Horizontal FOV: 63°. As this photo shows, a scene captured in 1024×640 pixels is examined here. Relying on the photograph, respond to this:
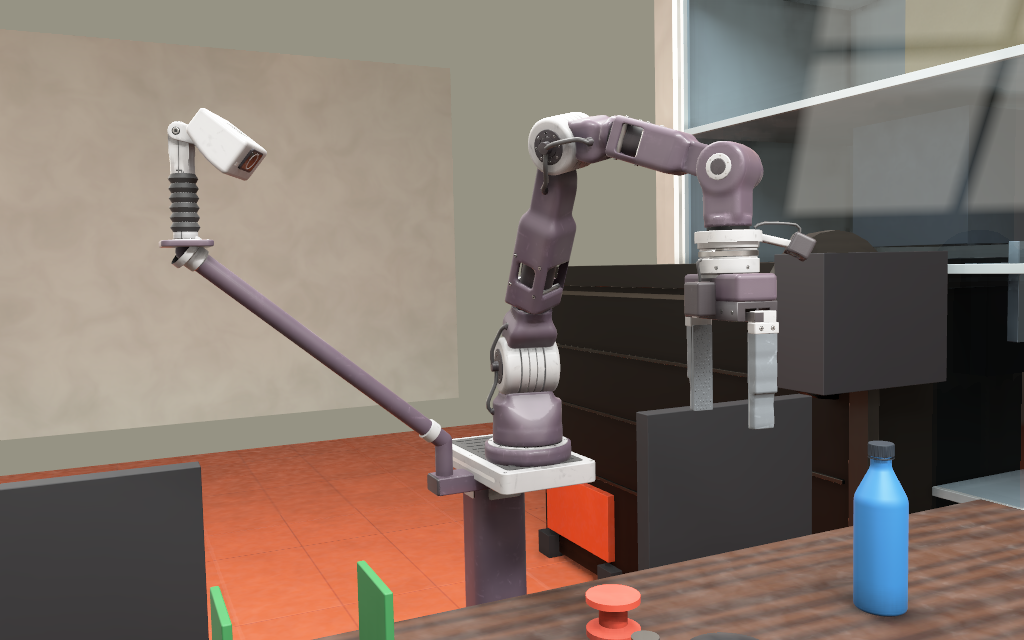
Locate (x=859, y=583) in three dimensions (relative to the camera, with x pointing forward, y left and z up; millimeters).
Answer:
(1089, -453, -344)

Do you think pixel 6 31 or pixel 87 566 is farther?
pixel 6 31

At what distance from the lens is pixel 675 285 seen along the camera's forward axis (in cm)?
275.5

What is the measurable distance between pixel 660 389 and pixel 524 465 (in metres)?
1.791

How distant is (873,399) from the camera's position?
2076 millimetres

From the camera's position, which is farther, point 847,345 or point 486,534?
point 847,345

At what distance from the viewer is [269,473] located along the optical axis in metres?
5.238

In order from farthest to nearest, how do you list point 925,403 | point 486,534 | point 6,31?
1. point 6,31
2. point 925,403
3. point 486,534

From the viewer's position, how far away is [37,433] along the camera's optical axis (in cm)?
658.8

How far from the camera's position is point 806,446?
1812 mm

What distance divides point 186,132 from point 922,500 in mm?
2071

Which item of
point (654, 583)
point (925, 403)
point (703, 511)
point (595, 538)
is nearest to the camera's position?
point (654, 583)

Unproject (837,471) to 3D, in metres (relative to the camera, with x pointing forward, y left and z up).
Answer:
(2.193, -0.855, -0.398)

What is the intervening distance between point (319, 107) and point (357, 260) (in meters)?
1.392

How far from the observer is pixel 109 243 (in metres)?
6.741

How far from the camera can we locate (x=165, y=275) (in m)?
6.933

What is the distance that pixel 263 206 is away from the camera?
7243 millimetres

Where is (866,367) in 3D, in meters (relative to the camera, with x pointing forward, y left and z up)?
(1.990, -0.845, -0.113)

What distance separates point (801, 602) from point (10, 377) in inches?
270.47

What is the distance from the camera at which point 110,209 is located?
6732 millimetres

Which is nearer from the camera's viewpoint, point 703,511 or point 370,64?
point 703,511

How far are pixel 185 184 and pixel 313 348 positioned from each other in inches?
10.20

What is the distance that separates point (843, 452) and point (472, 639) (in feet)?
4.786
